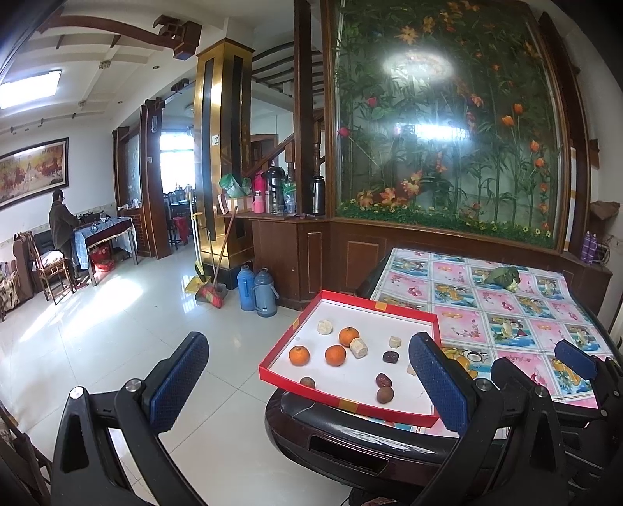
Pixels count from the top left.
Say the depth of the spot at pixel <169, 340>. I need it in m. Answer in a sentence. Measured from the camera, the spot at pixel <169, 340> is 1.49 metres away.
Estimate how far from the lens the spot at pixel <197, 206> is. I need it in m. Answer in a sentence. In this image, the depth of the spot at pixel <197, 206> is roughly 2.18 metres.
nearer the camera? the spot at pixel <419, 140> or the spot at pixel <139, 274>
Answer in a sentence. Of the spot at pixel <139, 274> and the spot at pixel <419, 140>, the one nearer the lens is the spot at pixel <419, 140>.
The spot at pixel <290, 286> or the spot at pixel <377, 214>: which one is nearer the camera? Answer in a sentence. Measured from the camera, the closer of the spot at pixel <290, 286> and the spot at pixel <377, 214> is the spot at pixel <377, 214>.
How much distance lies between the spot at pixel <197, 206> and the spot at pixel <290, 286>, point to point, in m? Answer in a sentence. Going straight from the spot at pixel <197, 206> to the spot at pixel <290, 286> covers 1.27 metres.
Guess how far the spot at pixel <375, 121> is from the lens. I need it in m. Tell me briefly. The depth of the spot at pixel <375, 121> is 1.40 metres.
